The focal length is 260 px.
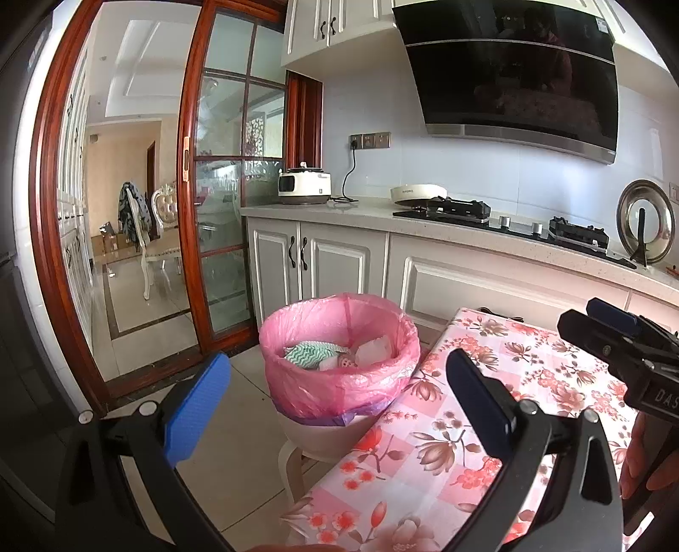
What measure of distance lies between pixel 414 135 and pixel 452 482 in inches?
53.07

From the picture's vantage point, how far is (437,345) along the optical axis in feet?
1.56

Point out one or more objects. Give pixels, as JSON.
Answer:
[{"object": "pink-lined bin", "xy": [339, 364]}]

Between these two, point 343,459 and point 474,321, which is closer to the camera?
point 343,459

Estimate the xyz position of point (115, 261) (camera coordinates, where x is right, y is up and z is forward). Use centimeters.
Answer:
(-355.7, 28.1, 302.7)

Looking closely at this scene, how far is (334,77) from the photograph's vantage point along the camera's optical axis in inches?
50.25

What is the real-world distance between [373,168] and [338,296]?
41.78 inches

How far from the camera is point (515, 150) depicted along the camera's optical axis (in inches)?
33.45

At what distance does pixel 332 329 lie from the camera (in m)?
0.51

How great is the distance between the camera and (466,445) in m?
0.25

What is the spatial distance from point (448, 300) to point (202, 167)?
4.067 feet

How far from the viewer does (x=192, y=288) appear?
117.3cm

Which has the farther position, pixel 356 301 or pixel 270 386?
pixel 356 301

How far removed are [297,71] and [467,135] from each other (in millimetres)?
1029

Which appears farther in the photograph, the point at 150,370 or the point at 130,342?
the point at 130,342

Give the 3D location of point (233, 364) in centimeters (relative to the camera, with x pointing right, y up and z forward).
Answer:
(-56.9, -46.0, 128.5)

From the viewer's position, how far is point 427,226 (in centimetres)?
65.1

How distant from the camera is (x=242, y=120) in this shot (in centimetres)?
118.3
